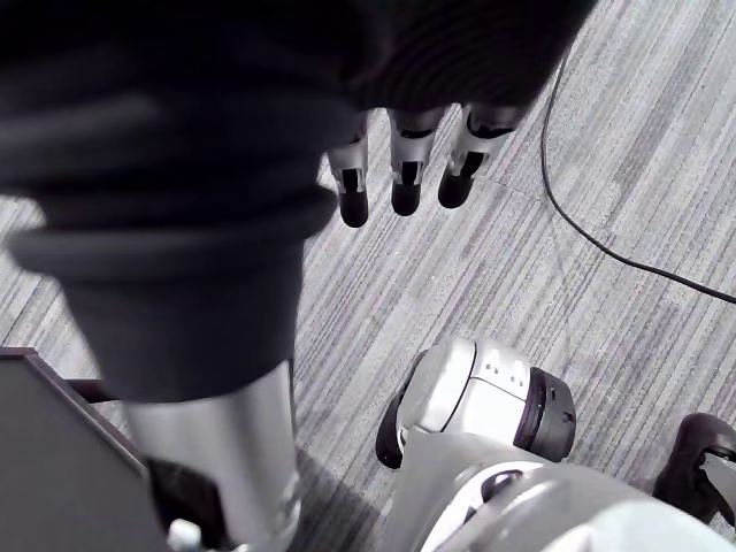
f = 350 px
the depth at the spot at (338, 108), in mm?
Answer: 60 mm
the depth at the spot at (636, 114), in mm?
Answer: 651 mm
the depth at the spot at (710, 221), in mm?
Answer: 598 mm
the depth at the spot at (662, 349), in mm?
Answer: 572 mm
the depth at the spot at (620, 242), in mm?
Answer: 614 mm
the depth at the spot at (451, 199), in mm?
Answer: 177 mm
